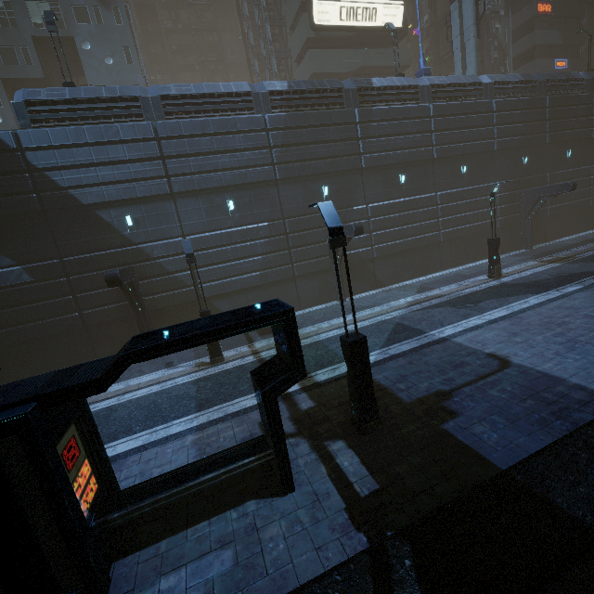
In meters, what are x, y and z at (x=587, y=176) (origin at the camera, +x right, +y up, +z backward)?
(26.82, 11.12, -27.47)

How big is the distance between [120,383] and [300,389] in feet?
28.6

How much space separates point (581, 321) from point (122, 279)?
60.1 ft

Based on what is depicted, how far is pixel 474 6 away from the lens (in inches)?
937

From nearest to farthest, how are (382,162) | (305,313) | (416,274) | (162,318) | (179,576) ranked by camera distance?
(179,576) → (162,318) → (305,313) → (382,162) → (416,274)

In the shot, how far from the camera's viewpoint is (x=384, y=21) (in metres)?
30.4

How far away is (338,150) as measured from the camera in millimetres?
18906

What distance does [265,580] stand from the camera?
4617 millimetres

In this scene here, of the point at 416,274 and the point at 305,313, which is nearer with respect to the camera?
the point at 305,313

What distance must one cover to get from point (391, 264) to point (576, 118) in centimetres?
2237

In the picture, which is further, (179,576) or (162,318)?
(162,318)

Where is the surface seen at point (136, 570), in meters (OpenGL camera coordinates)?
(-2.77, -4.73, -5.14)

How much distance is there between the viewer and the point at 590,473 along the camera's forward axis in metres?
5.98

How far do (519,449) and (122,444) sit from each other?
10.2 m

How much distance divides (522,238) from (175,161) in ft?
89.9

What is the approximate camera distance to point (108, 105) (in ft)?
49.2

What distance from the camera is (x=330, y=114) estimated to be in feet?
60.4

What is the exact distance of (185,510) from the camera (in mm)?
6133

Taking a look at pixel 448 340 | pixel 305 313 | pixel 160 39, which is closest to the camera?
pixel 448 340

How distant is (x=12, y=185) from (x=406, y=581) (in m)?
20.1

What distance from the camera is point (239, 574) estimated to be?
4.78 m

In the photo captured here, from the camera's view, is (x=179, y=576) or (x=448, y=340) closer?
(x=179, y=576)

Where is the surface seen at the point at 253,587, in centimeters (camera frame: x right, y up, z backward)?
(-66, -446, -455)
